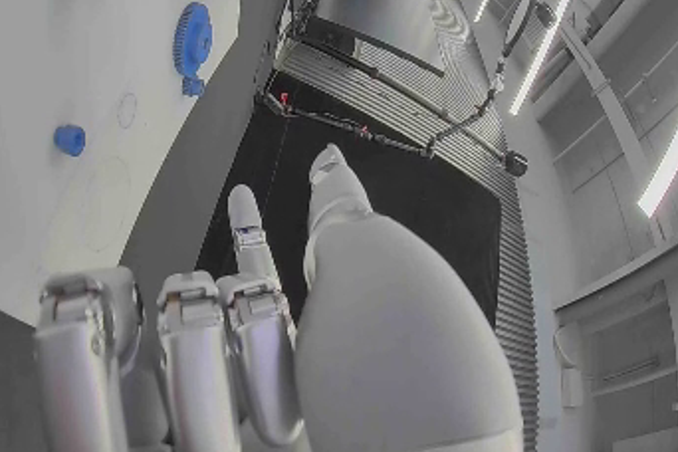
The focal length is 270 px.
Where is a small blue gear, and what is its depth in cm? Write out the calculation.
Pixel: (193, 34)
Edge pixels: (186, 95), (198, 2)
Size in the image = √((198 - 186)² + (95 - 2)²) = 94 px
Real size ≈ 7.9 cm
Depth = focal length × real size / size in the image = 270 × 7.9 / 94 = 22.7 cm
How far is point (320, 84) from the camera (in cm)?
113.2
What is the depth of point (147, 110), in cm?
19.6
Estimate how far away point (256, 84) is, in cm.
63.5
